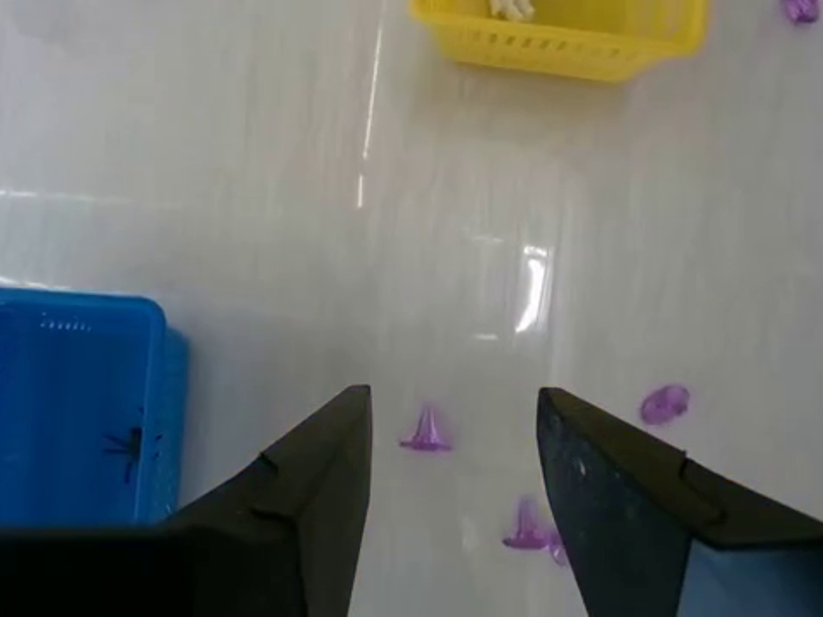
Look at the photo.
the yellow basket located at x=564, y=31 L/R: Right
the blue basket located at x=16, y=403 L/R: Left
